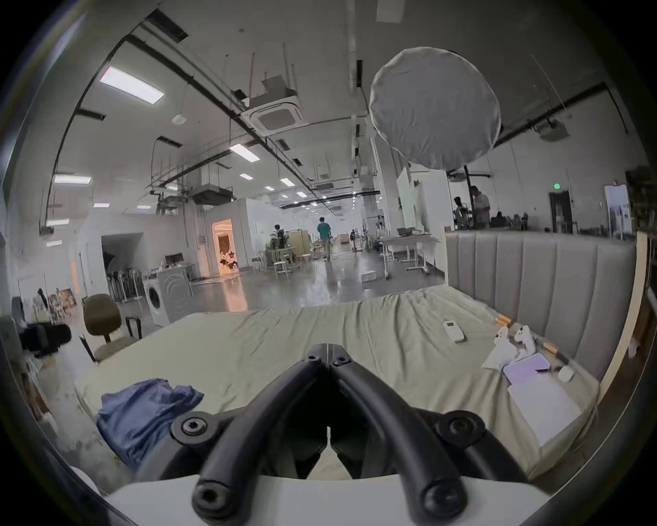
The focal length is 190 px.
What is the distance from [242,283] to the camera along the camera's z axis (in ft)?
16.94

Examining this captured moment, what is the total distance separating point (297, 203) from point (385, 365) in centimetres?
813.2

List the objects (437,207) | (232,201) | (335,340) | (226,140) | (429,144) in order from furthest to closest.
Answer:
1. (232,201)
2. (226,140)
3. (437,207)
4. (429,144)
5. (335,340)

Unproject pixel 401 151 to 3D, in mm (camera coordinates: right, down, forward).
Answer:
(513, -793, 1170)

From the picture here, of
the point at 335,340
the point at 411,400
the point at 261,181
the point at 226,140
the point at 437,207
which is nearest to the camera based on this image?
the point at 411,400

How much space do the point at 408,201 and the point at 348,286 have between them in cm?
236.9

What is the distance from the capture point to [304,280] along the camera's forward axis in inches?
179.76

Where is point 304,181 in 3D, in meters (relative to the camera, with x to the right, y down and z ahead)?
(-1.043, -3.534, 7.931)

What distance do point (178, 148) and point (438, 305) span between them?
849.7cm

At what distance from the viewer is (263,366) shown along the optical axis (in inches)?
23.90

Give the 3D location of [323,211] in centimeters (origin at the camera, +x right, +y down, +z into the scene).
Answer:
(-20.3, -215.8, 793.4)

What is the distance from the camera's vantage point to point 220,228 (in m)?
7.30

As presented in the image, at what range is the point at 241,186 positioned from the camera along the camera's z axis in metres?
7.46

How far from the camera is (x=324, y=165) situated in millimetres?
8046

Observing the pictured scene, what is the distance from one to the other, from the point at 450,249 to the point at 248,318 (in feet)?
4.32

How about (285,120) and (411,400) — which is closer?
(411,400)

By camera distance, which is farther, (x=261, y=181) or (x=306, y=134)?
(x=261, y=181)

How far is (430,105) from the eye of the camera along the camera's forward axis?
31.03 inches

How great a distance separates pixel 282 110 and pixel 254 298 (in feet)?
11.71

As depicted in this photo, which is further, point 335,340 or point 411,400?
point 335,340

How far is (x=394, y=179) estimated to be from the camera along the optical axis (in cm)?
571.3

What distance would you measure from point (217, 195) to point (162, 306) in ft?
18.72

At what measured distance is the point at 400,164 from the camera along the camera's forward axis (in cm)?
562.6
